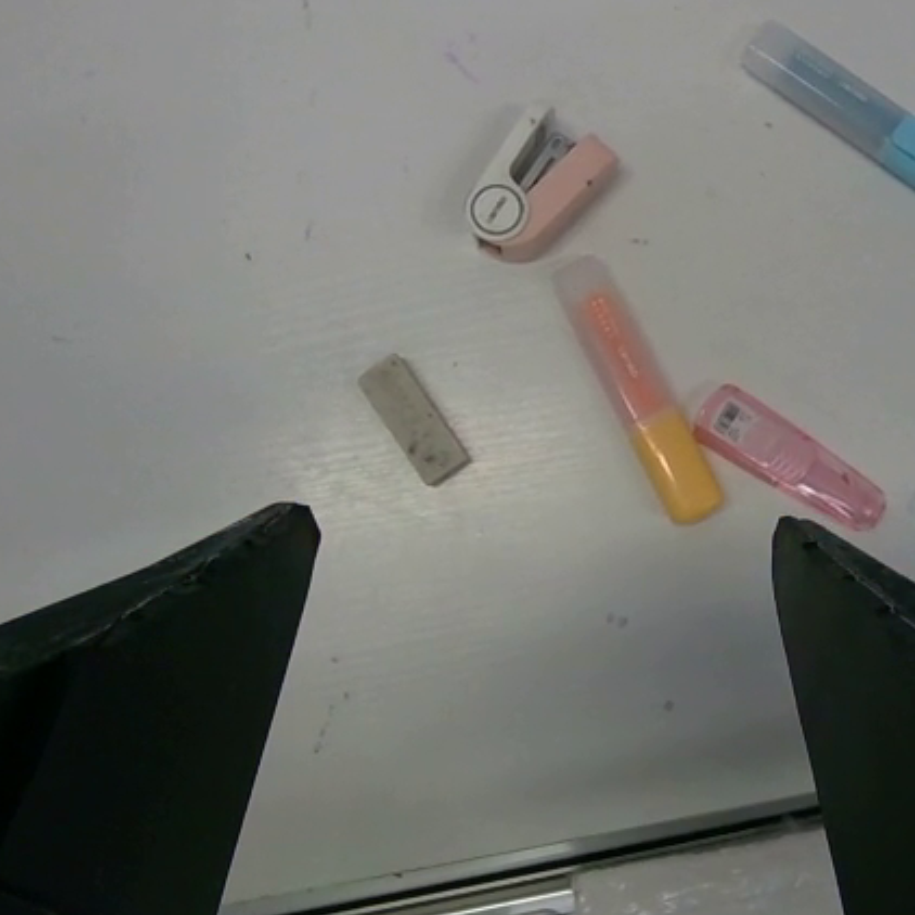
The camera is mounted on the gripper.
Question: Report the point-to-point distance between the blue pen at <781, 59> and the orange marker at <612, 341>. No need to be exact. Answer in a sentence.
Answer: The actual distance between the blue pen at <781, 59> and the orange marker at <612, 341> is close to 143 mm.

Question: I'm curious how wide the orange marker at <612, 341> is. No need to be exact. Tell me briefly.
Answer: Width-wise, the orange marker at <612, 341> comes in at 23 mm.

Question: how long the orange marker at <612, 341> is? No need to be exact. Answer in a sentence.
Answer: Taking its longest dimension, the orange marker at <612, 341> measures about 117 mm.

Question: So how far away from us is the blue pen in this picture? No need to be exact. Answer in a sentence.
Answer: From where the picture was taken, the blue pen is about 362 mm away.

Question: If I'm looking through this camera, how far away is the orange marker at <612, 341>? No need to be exact. Answer in a sentence.
Answer: The orange marker at <612, 341> has a depth from the camera of 348 mm.

